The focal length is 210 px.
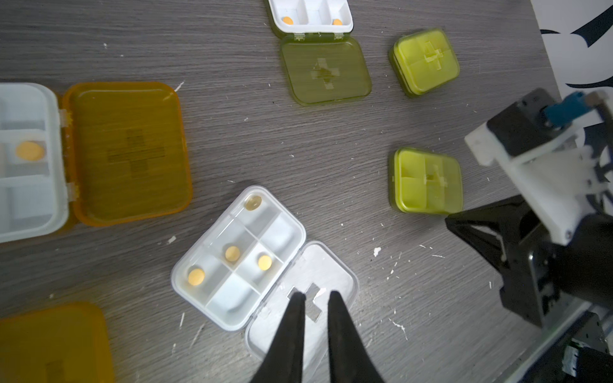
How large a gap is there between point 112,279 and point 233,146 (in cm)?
12.7

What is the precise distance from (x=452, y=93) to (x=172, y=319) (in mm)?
415

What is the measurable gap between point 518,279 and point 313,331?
0.540ft

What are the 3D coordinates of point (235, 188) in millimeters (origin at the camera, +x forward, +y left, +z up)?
(191, 67, -3)

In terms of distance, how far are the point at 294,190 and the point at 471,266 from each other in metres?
0.25

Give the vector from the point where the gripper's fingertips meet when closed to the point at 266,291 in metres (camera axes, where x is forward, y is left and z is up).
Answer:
(0.085, 0.038, -0.034)

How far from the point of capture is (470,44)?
0.35 metres

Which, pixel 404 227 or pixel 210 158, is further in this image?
pixel 404 227

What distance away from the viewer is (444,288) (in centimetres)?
25.8

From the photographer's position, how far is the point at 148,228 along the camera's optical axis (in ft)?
0.54

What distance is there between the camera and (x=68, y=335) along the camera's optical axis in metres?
0.13

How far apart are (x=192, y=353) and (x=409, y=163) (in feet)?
0.87

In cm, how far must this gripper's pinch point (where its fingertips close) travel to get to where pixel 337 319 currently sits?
2.2

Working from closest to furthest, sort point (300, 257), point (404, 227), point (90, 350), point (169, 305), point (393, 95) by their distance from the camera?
1. point (90, 350)
2. point (169, 305)
3. point (300, 257)
4. point (404, 227)
5. point (393, 95)

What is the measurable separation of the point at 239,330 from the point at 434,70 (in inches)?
13.76

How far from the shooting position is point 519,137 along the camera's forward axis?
0.461 ft

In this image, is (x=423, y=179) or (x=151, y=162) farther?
(x=423, y=179)

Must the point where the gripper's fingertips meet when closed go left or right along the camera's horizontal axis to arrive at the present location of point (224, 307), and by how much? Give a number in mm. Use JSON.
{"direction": "left", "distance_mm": 69}

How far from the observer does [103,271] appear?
0.492 ft

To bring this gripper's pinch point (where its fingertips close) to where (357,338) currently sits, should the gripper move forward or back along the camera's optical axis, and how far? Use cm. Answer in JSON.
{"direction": "back", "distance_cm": 2.7}

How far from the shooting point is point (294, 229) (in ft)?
0.64

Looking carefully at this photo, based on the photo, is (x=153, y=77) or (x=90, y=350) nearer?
(x=90, y=350)

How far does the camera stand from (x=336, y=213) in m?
0.22

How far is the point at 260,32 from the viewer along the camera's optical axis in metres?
0.22

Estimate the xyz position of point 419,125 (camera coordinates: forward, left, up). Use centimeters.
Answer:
(28.3, -14.3, 7.3)

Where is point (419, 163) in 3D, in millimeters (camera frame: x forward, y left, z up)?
(258, -130, 24)

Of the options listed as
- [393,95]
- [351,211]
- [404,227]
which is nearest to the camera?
[351,211]
